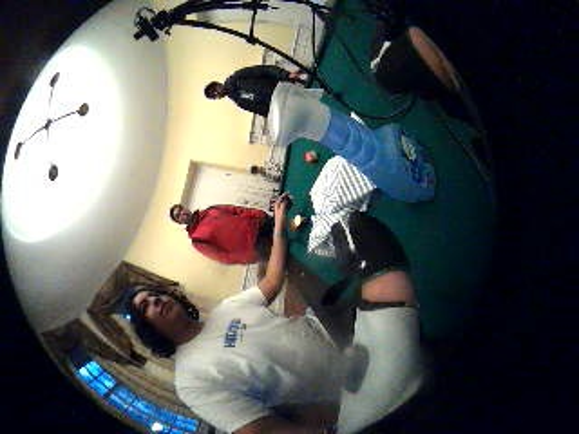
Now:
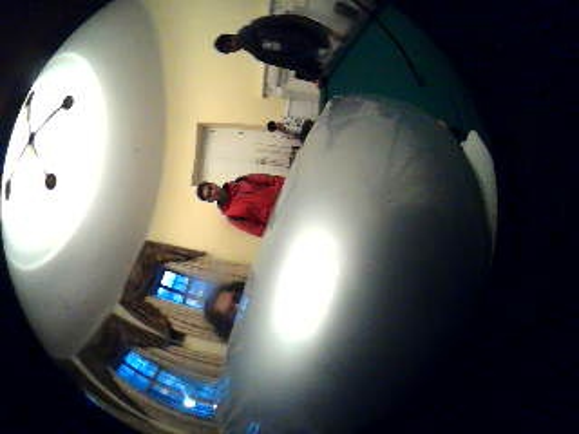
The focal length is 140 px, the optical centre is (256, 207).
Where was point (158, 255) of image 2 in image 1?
[131, 277]
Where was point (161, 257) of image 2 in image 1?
[134, 279]
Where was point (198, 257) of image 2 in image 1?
[169, 286]
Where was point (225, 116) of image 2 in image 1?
[215, 157]
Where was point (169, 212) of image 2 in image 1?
[150, 238]
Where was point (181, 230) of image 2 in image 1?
[159, 257]
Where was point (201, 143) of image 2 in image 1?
[192, 180]
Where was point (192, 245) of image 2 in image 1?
[165, 273]
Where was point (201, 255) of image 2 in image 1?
[172, 285]
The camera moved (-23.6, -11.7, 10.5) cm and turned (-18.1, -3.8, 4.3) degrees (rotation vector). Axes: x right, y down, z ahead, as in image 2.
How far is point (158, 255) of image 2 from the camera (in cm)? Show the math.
In image 1: (131, 277)
Lens distortion: too large to triangulate
Depth ≈ 230.3 cm
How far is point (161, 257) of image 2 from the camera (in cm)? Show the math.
In image 1: (134, 279)
Lens distortion: too large to triangulate
Depth ≈ 229.0 cm
